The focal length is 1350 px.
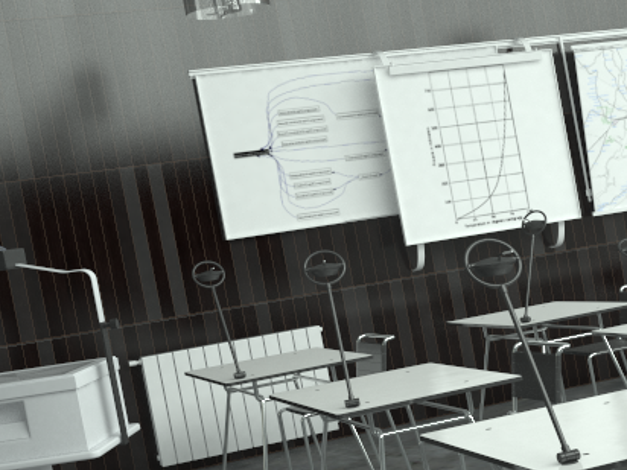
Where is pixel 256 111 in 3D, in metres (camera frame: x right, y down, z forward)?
(-0.33, -0.72, 7.98)

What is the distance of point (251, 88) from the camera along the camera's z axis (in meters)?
7.99

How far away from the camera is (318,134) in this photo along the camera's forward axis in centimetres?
809

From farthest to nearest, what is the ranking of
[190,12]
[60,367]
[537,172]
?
[537,172] → [190,12] → [60,367]

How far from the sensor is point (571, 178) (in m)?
8.35

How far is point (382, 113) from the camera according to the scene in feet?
26.2

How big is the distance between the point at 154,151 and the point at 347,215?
3.89 ft

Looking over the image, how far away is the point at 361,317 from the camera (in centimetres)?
815

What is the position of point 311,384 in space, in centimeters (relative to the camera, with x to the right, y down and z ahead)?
(-1, 87, 797)

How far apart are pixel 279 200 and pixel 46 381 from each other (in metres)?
3.59

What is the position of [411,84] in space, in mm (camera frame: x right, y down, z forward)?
(588, -902, 8076)

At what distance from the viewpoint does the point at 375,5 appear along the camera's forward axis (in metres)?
8.29

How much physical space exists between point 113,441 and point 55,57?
3.56 m

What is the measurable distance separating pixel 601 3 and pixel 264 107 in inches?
95.6

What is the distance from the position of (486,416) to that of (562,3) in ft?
8.97

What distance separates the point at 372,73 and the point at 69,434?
4.18 metres

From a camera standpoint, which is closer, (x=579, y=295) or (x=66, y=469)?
(x=66, y=469)

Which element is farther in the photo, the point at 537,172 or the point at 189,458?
the point at 537,172

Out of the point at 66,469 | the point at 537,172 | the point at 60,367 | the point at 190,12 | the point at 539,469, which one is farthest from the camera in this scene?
the point at 537,172

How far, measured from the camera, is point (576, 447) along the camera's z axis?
328cm

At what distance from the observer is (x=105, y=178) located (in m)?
7.76

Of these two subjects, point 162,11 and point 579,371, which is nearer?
point 162,11

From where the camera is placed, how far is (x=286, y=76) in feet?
26.4
